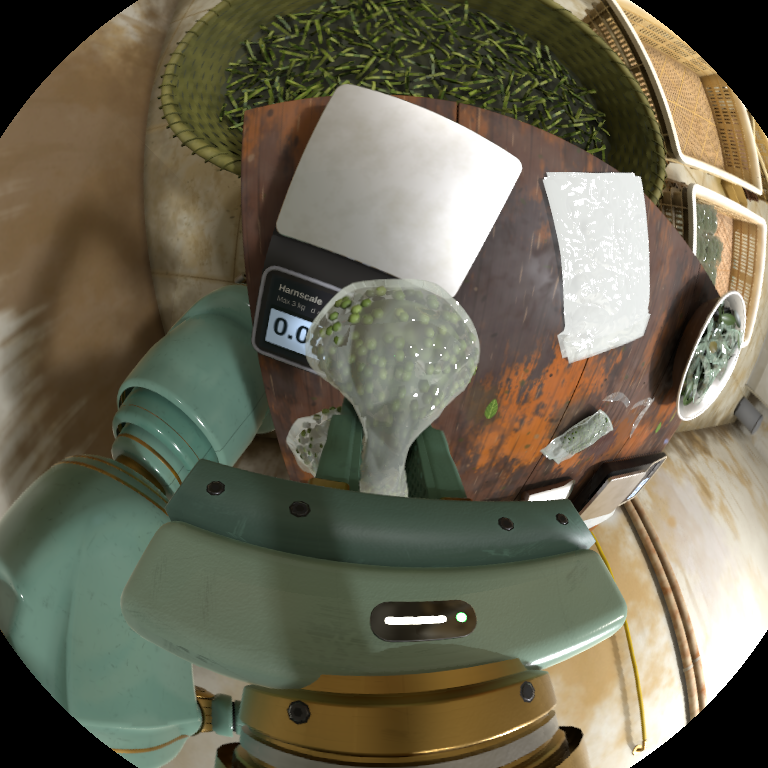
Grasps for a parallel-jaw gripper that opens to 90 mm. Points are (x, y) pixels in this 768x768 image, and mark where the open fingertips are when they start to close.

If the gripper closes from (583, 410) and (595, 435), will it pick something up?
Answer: Yes

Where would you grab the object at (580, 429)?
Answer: [[571, 422], [609, 415]]

